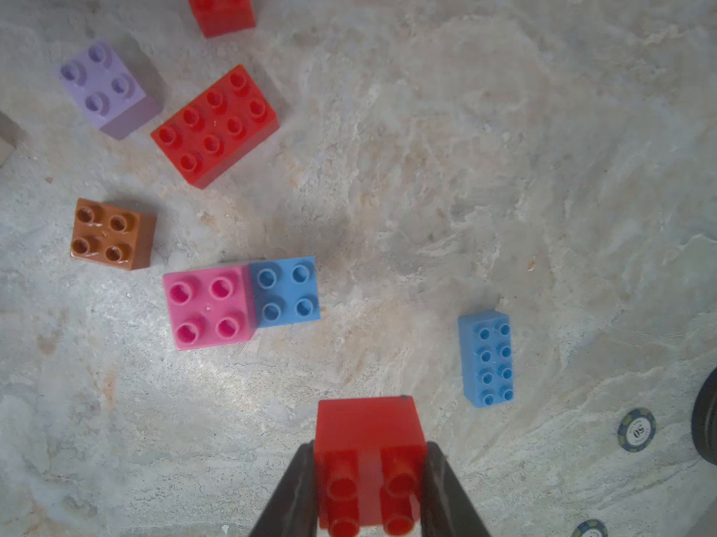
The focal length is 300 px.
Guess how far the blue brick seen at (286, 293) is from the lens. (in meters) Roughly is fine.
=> Its depth is about 0.16 m.
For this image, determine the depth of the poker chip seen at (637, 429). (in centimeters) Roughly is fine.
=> Maybe 27 cm.
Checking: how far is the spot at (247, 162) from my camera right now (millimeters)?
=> 202 mm.
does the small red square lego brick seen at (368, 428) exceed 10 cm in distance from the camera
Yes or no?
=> No.
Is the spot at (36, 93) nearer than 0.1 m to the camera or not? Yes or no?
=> No.
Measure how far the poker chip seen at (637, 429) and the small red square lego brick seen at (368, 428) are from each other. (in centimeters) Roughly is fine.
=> Somewhere around 33 cm.
